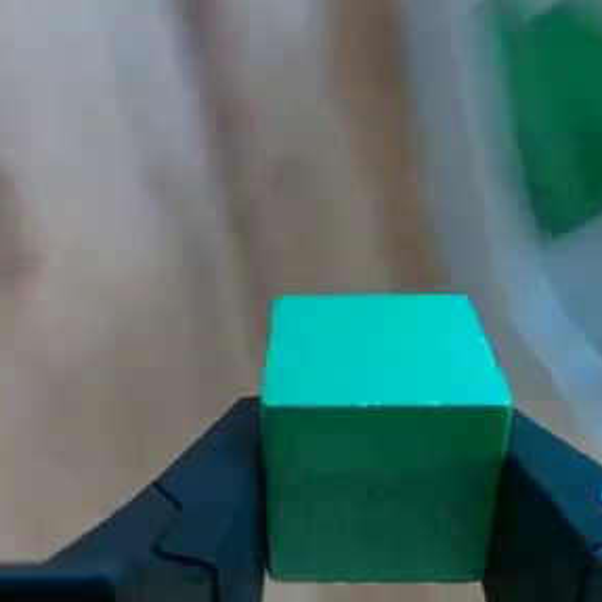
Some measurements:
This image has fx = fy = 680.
the green cube at column 382, row 399 width:
2.9 centimeters.
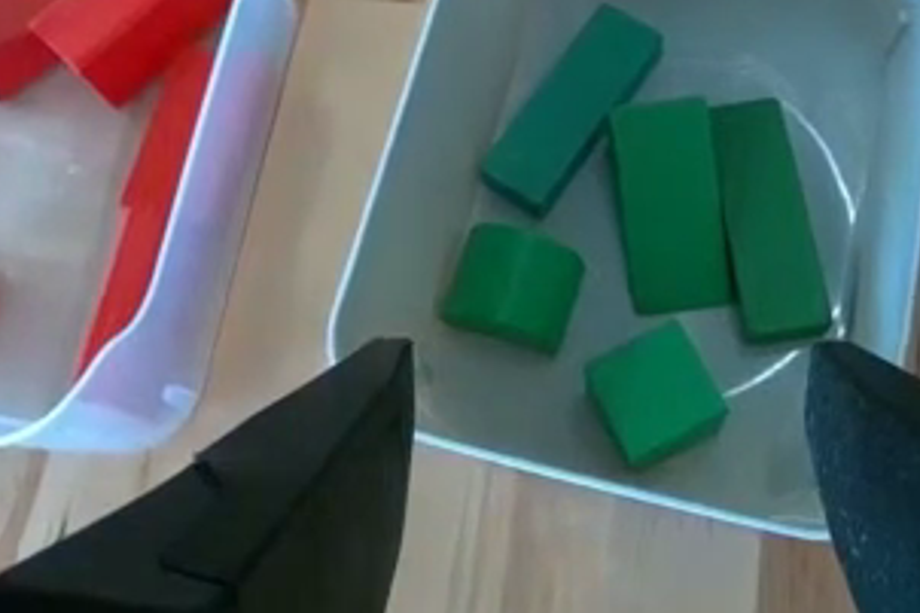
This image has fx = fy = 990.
the green block at column 607, row 59 width:
2.5 centimeters.
